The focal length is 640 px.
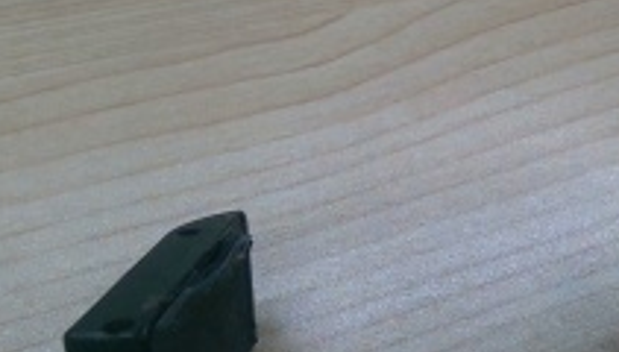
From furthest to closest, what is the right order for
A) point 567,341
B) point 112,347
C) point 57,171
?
1. point 57,171
2. point 567,341
3. point 112,347

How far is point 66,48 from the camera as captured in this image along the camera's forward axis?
14.9cm

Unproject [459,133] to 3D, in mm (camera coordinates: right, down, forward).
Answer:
(31, -9, 129)

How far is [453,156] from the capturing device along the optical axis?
0.126 m

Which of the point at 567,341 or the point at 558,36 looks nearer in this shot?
the point at 567,341

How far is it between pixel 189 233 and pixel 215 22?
7.7 cm

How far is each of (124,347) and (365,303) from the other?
0.182 feet

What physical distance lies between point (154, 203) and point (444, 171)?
5.6 cm

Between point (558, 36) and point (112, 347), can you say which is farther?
point (558, 36)

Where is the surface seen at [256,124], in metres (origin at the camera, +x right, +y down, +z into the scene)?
(-0.010, -0.010, 0.134)

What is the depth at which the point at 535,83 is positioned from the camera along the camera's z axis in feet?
0.443

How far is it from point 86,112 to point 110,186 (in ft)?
0.064

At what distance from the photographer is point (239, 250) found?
0.086 metres

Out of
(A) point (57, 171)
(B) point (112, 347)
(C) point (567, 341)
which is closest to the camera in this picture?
(B) point (112, 347)

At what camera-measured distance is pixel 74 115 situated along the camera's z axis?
13.9 cm

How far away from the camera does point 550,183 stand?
12.1 cm

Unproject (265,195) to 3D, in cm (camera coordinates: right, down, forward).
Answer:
(-0.8, 0.4, 12.5)

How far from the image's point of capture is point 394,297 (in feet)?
0.363

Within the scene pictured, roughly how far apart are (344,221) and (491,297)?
31 millimetres

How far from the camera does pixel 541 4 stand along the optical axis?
14.8cm

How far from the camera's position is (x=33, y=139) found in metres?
0.136

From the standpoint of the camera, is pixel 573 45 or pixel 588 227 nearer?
pixel 588 227
